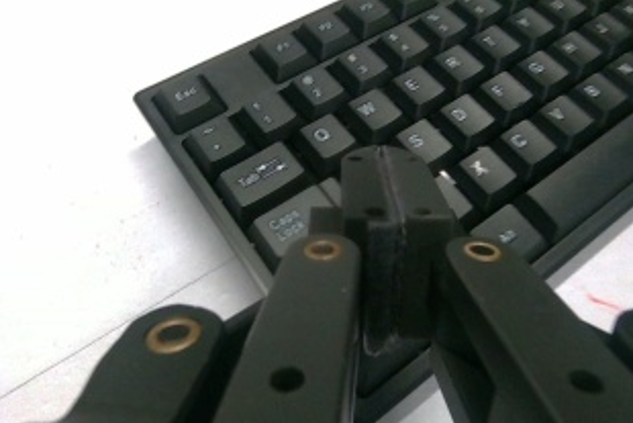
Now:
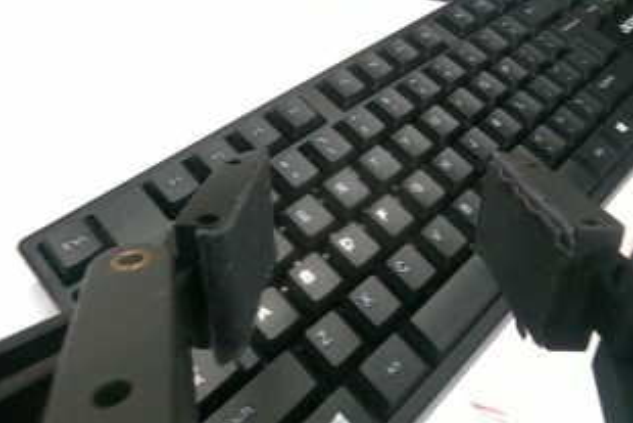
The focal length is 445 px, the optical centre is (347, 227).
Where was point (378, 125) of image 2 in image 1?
[494, 6]
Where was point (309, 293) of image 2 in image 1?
[417, 156]
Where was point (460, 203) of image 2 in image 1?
[585, 85]
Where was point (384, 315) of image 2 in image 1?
[498, 185]
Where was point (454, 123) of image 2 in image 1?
[580, 8]
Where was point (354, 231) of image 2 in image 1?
[467, 104]
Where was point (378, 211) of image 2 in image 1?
[493, 88]
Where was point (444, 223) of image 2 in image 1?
[566, 103]
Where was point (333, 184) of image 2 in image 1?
[444, 59]
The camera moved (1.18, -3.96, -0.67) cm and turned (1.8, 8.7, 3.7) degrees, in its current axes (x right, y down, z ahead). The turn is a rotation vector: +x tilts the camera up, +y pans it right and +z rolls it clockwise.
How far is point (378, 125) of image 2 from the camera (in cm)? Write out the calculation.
Same point in image 1: (494, 6)
Lens distortion: small
Corrected for the turn = (494, 6) rotated by (-1.8, -8.7, -3.7) degrees = (407, 24)
Disparity in y = 24 − 125 = -101 px
Pixels from centre = 24 − 227 = -203 px
Depth = (focal length × move down − pixels from centre × move ahead) / disparity = (445 × (-3.96) − (-203) × (-0.67)) / (-101) = (-1762.2 − 136.01) / (-101) = -1898.21 / (-101) = 18.8 cm
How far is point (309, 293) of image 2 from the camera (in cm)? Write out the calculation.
Same point in image 1: (417, 156)
Lens distortion: small
Corrected for the turn = (417, 156) rotated by (-1.8, -8.7, -3.7) degrees = (345, 169)
Disparity in y = 169 − 293 = -124 px
Pixels from centre = 169 − 227 = -58 px
Depth = (focal length × move down − pixels from centre × move ahead) / disparity = (445 × (-3.96) − (-58) × (-0.67)) / (-124) = (-1762.2 − 38.86) / (-124) = -1801.06 / (-124) = 14.5 cm
